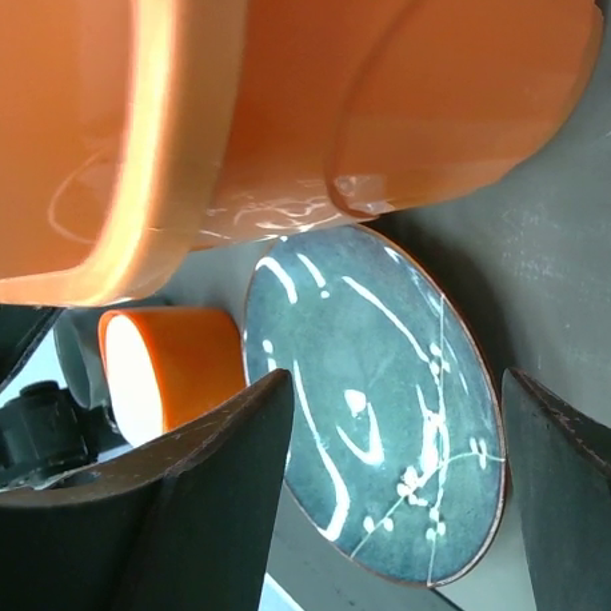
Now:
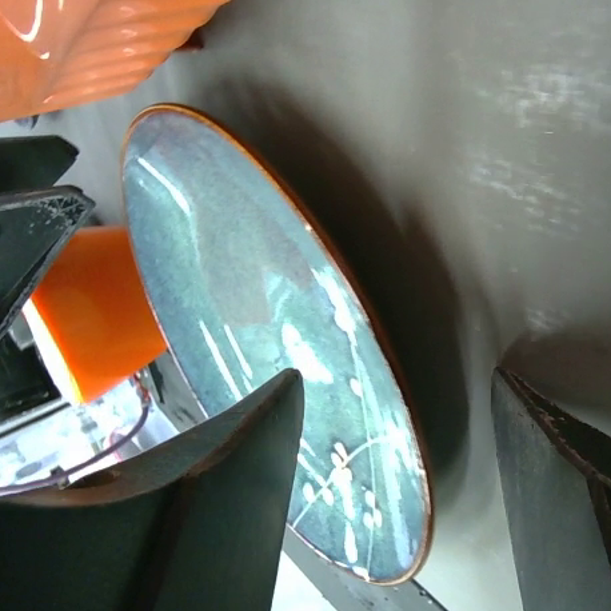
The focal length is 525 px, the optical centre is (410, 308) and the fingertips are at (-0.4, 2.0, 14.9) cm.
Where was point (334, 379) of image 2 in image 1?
[415, 416]
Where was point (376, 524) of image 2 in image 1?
[440, 534]
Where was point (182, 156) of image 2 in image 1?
[321, 252]
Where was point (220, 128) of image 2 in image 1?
[381, 235]
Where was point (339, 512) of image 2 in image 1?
[400, 536]
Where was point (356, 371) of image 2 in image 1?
[440, 406]
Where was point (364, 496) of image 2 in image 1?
[428, 514]
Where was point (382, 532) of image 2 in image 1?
[445, 539]
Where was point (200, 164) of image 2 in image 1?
[336, 258]
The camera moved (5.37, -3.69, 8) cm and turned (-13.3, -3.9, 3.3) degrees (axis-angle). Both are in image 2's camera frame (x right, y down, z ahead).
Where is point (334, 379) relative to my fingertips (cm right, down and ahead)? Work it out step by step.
Same point in image 1: (415, 416)
Lens distortion: small
Corrected for the turn = (415, 416) rotated by (13.3, 3.9, -3.3) degrees = (453, 291)
Parallax in x = 453 − 334 = 119 px
Pixels from centre = 453 − 410 = 43 px
Depth = (focal length × move right − pixels from centre × move ahead) / parallax = (525 × 5.37 − 43 × 8) / 119 = (2819.25 − 344) / 119 = 2475.25 / 119 = 20.8 cm
Right of the camera = (x − centre x) × depth / focal length = (334 − 410) × 20.8 / 525 = -3.0 cm
Down from the camera = (y − centre y) × depth / focal length = (379 − 308) × 20.8 / 525 = 2.8 cm
From the fingertips = (right, down, depth) − fingertips = (-3.0, 2.8, 20.8) − (-0.4, 2.0, 14.9) = (-2.6, 0.8, 5.9) cm
Would the fingertips close on that exact spot? no
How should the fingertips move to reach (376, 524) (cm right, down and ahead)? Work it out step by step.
Same point in image 1: (440, 534)
Lens distortion: small
Corrected for the turn = (440, 534) rotated by (13.3, 3.9, -3.3) degrees = (482, 399)
Parallax in y = 399 − 524 = -125 px
Pixels from centre = 399 − 308 = 91 px
Depth = (focal length × move down − pixels from centre × move ahead) / parallax = (525 × (-3.69) − 91 × 8) / (-125) = (-1937.25 − 728) / (-125) = -2665.25 / (-125) = 21.3 cm
Right of the camera = (x − centre x) × depth / focal length = (376 − 410) × 21.3 / 525 = -1.4 cm
Down from the camera = (y − centre y) × depth / focal length = (524 − 308) × 21.3 / 525 = 8.8 cm
From the fingertips = (right, down, depth) − fingertips = (-1.4, 8.8, 21.3) − (-0.4, 2.0, 14.9) = (-1.0, 6.8, 6.4) cm
Would the fingertips close on that exact spot? no
